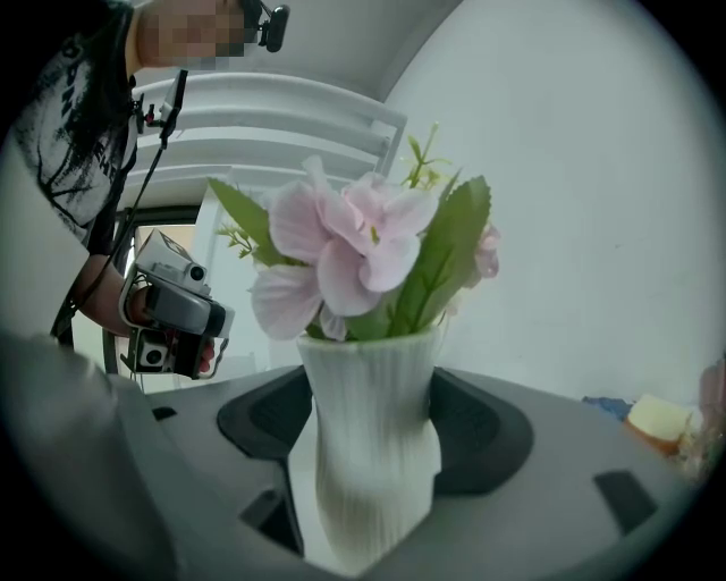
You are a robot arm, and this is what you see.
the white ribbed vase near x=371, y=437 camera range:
6.7 cm
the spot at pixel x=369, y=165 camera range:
108.3 cm
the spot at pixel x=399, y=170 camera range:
80.2 cm
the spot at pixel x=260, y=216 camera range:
6.0 cm
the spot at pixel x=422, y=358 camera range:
7.0 cm
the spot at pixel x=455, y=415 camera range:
5.9 cm
